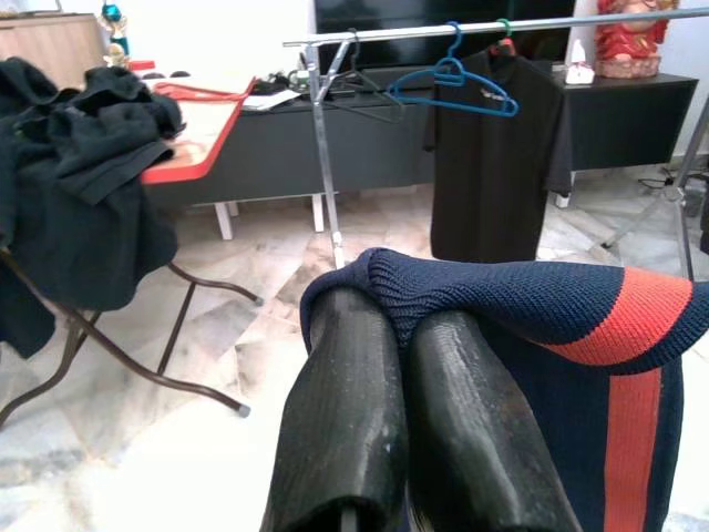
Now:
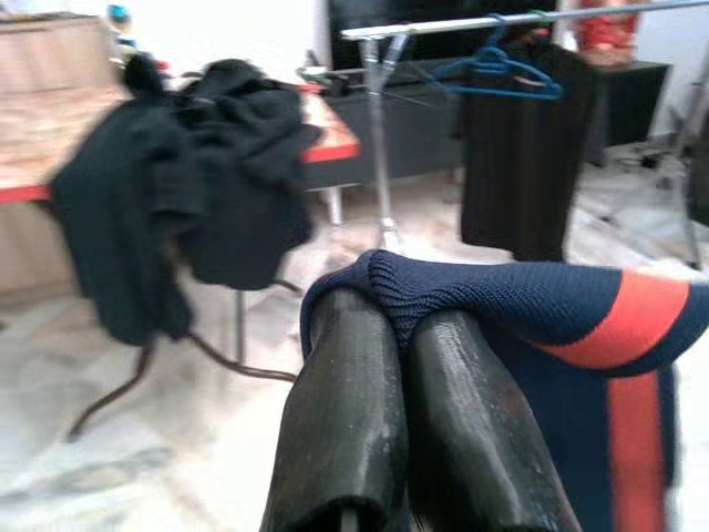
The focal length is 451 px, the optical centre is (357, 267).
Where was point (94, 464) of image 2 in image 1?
[5, 460]
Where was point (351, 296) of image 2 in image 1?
on the gripper
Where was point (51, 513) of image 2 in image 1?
out of view
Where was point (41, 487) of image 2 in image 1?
out of view
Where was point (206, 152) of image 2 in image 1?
[38, 168]
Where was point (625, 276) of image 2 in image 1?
on the gripper
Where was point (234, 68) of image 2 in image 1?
[105, 76]
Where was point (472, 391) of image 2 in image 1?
on the gripper
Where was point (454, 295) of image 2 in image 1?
on the gripper
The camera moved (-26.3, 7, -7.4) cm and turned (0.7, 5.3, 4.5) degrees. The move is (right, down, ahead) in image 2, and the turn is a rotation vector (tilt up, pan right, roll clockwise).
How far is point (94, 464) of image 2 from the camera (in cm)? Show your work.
Same point in image 1: (5, 460)
Lens distortion: small
Without the rotation = (5, 460) rotated by (-0.7, -5.3, -4.5) degrees = (-51, 514)
Shift in x = -51 - 94 = -145 px
Pixels from centre = -51 - 357 = -408 px
Depth = (focal length * move right - pixels from centre * move ahead) / shift = (451 * (-26.3) - (-408) * (-7.4)) / (-145) = (-11861.3 - 3019.2) / (-145) = -14880.5 / (-145) = 102.6 cm
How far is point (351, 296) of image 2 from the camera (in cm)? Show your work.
Same point in image 1: it moves with the camera, so can't triangulate
Estimated depth ~ 8.0 cm
